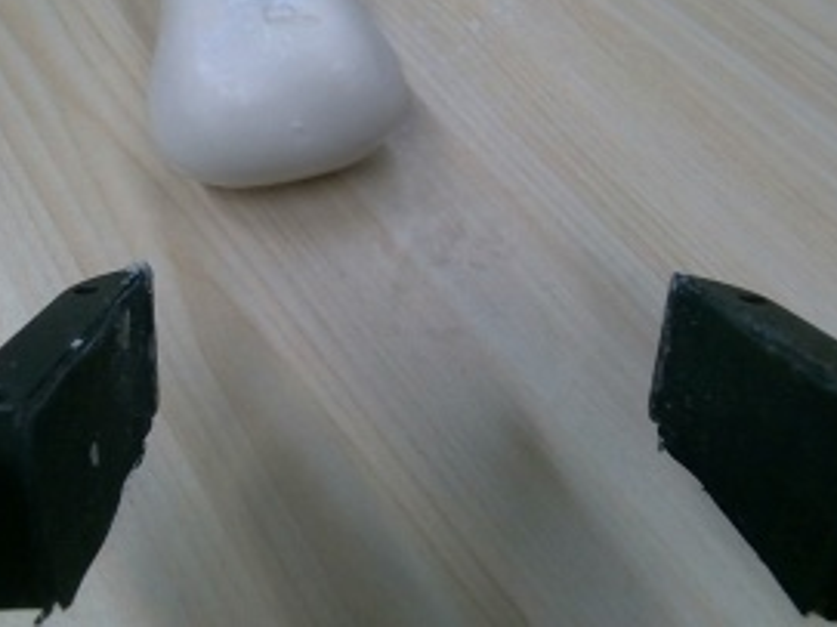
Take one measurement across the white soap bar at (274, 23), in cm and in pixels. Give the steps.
True size ~ 4.0 cm
Endpoints: (158, 40), (363, 11)
Apparent size = sqrt((363 - 158)**2 + (40 - 11)**2) = 207 px
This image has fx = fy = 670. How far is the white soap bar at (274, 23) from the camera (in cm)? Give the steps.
Distance = focal length * true size / apparent size = 670 * 4.0 / 207 = 12.9 cm
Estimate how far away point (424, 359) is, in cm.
13.2
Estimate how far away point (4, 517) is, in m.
0.064
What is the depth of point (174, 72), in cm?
12.5
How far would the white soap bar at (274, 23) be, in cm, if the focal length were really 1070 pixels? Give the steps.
Distance = focal length * true size / apparent size = 1070 * 4.0 / 207 = 20.7 cm
